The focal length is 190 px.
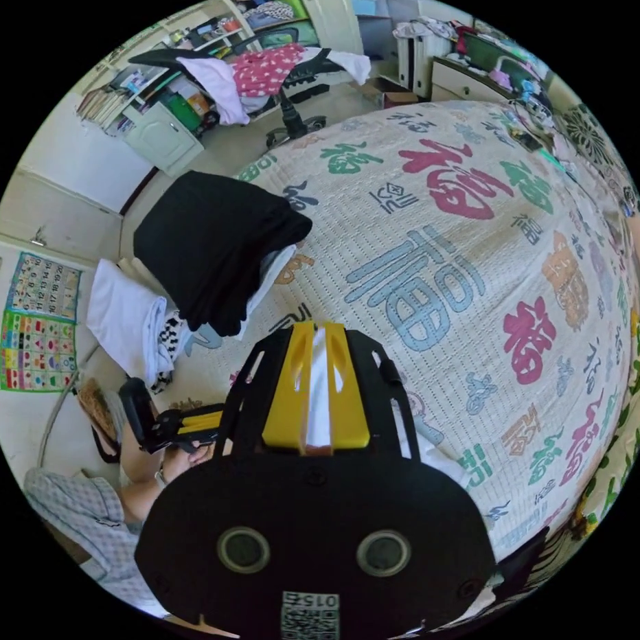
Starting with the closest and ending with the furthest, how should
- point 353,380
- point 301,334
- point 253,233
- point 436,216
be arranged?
point 353,380, point 301,334, point 253,233, point 436,216

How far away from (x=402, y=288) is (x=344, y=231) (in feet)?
0.330

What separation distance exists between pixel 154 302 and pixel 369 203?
0.316 meters

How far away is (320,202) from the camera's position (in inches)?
9.50

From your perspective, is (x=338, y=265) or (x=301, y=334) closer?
(x=301, y=334)

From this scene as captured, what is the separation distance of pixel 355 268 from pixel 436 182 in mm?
201

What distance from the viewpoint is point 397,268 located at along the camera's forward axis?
20.7cm

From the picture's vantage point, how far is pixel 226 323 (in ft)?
0.659

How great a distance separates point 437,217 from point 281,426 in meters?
0.284

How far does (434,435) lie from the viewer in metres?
0.179

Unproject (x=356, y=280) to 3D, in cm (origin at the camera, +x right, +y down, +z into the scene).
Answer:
(4.2, -4.6, 21.6)

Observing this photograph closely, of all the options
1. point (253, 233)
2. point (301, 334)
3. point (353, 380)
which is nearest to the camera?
point (353, 380)

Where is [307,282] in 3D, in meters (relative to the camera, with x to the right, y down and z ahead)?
(-0.014, -0.045, 0.228)

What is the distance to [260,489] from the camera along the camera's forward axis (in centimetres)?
3.8

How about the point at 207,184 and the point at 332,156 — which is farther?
the point at 332,156

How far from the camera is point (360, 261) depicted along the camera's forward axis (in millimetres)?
218

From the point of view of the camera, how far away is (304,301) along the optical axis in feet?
0.744

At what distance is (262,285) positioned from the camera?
0.226 meters

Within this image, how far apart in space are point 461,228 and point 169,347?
0.460 meters

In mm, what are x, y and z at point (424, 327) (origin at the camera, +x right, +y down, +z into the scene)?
(116, 8, 196)

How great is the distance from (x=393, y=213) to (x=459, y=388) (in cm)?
23.0

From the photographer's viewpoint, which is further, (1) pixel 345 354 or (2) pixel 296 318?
(2) pixel 296 318

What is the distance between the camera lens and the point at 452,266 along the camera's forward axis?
0.616ft
